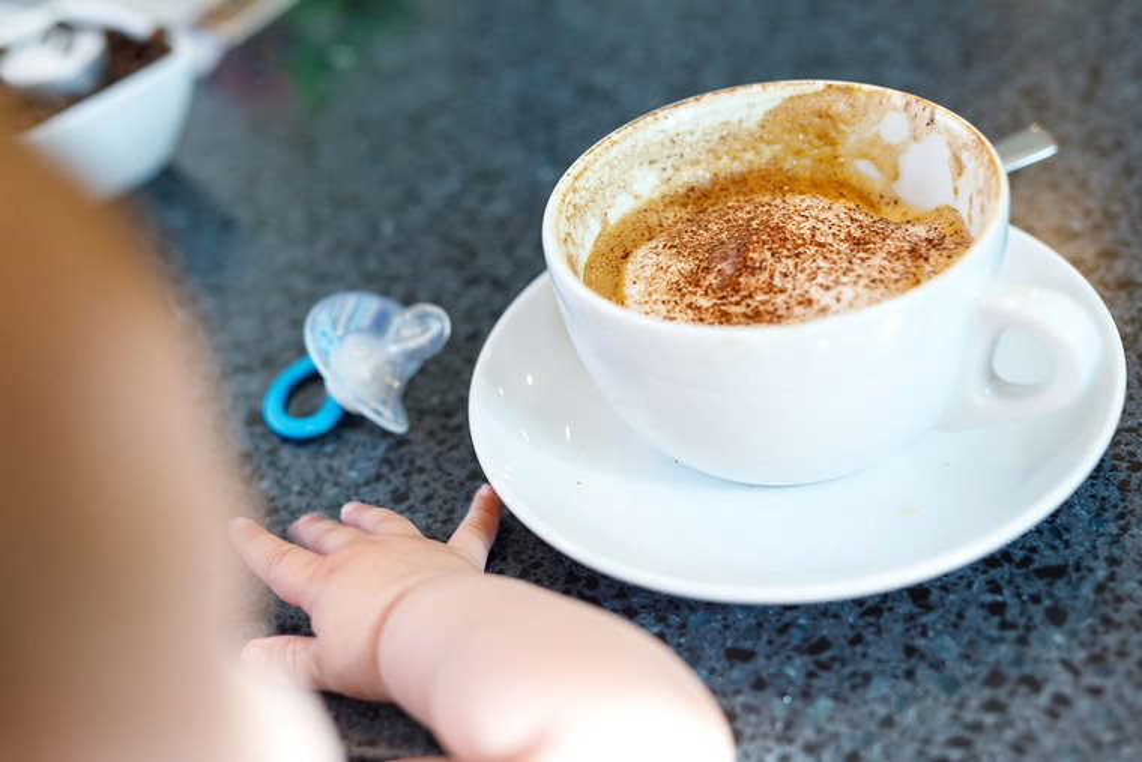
(1) Is it the blue pacifier ring or the white saucer that's closer to the camera? Answer in a sentence.
Solution: Of the white saucer and the blue pacifier ring, the one nearer the lens is the white saucer.
(2) So which is further, the pacifier or the white ceramic coffee cup seen at column 831, row 356? Answer in a sentence.
Solution: Comparing the pacifier with the white ceramic coffee cup seen at column 831, row 356, the object at greater depth is the pacifier.
(3) What's the minimum gripper opening that fits around the pacifier, in millimeters? Answer in a sentence.
Solution: A gripper closing on the pacifier needs an opening of about 44 millimeters.
(4) The white saucer — how wide is it in reality, in millimeters? Answer in a sentence.
Solution: The real width of the white saucer is roughly 137 millimeters.
